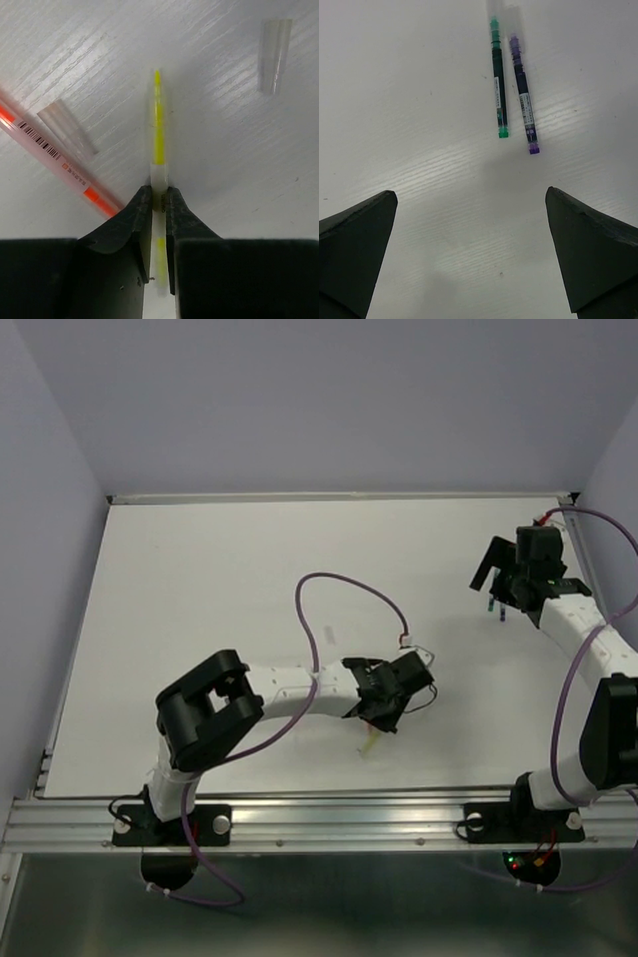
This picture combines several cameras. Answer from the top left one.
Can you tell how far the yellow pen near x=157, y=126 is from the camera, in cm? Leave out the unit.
13.5
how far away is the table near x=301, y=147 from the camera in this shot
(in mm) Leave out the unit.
142
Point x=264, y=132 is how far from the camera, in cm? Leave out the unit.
13.8
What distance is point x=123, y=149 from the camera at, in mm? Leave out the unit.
139
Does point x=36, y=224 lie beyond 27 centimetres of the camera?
no
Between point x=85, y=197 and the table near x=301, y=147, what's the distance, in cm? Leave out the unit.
12.5
